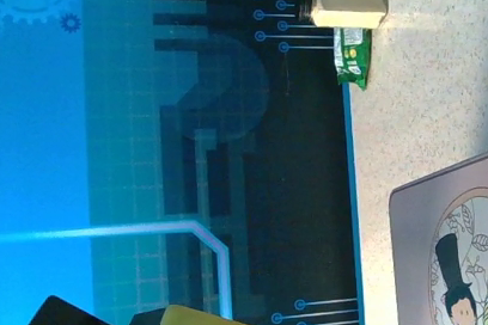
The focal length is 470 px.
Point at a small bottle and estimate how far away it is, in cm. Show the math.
Position in the image: (328, 4)
Opposite edges: (298, 2), (386, 6)
Size in the image = sqrt((386 - 298)^2 + (6 - 2)^2) = 88 px
True size: about 10.6 cm
Distance from the camera = focal length * true size / size in the image = 470 * 10.6 / 88 = 56.6 cm
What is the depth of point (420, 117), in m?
0.488
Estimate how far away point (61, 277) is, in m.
0.695
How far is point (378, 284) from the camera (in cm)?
64.3
